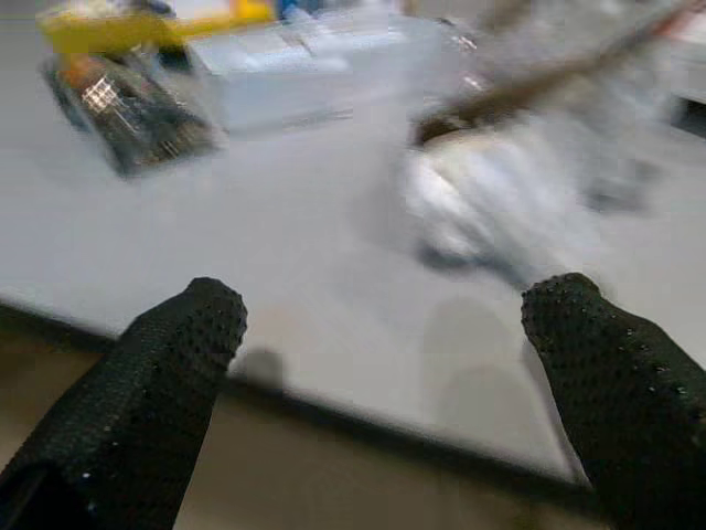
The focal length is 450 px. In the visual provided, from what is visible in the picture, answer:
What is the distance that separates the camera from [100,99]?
22.6 cm

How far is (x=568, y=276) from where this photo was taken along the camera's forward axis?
94 mm

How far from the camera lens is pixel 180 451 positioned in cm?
7.1

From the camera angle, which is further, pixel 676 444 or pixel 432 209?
pixel 432 209

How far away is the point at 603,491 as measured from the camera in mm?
73

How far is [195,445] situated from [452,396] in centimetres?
7.2

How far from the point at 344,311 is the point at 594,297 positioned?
79 mm

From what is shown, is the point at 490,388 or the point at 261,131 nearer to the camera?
the point at 490,388

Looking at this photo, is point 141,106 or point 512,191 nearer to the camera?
point 512,191

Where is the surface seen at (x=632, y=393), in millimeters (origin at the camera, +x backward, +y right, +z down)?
(-68, 42, 20)

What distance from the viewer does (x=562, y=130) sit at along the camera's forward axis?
0.156 meters

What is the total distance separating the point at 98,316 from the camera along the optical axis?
0.150m

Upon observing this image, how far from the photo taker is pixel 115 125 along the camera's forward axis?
21.5 cm

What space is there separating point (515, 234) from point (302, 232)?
8.1 cm

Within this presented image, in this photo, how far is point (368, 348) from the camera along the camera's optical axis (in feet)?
0.447

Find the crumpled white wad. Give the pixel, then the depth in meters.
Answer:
(485, 203), 0.145 meters

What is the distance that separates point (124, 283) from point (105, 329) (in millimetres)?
22

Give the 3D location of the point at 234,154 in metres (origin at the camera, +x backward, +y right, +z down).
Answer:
(-0.237, -0.063, -0.057)
